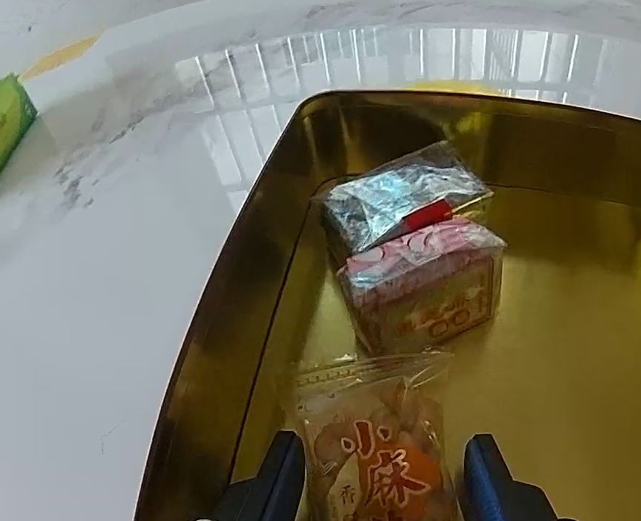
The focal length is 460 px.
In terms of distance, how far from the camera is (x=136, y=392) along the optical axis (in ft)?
0.546

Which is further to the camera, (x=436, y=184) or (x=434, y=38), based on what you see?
(x=434, y=38)

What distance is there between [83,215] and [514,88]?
0.271m

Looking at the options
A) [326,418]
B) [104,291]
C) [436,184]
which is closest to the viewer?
[326,418]

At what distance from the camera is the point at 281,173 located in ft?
0.525

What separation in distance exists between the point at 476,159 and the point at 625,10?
1.208 feet

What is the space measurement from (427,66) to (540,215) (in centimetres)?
15.0

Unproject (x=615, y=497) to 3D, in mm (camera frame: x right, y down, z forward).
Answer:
(93, 74, 108)

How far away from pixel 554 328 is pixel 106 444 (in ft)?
0.585

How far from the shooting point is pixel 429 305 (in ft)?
0.453

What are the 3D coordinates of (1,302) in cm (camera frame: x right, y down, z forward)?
(-19.0, 1.7, 22.0)

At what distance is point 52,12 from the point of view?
92.2 cm

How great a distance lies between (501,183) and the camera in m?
0.187

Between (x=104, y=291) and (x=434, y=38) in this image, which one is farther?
(x=434, y=38)

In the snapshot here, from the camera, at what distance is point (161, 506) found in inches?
3.75

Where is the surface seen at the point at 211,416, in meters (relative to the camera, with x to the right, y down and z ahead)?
(-0.032, 0.043, 0.122)

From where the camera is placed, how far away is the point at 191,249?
20.8cm

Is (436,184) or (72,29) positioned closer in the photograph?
(436,184)

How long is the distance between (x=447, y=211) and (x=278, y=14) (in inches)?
13.01

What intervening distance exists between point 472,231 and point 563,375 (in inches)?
2.39

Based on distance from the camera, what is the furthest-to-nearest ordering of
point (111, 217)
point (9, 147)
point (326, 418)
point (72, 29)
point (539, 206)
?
point (72, 29) > point (9, 147) > point (111, 217) > point (539, 206) > point (326, 418)

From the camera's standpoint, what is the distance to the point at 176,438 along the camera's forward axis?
10.5 centimetres

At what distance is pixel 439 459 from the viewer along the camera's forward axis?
0.342ft
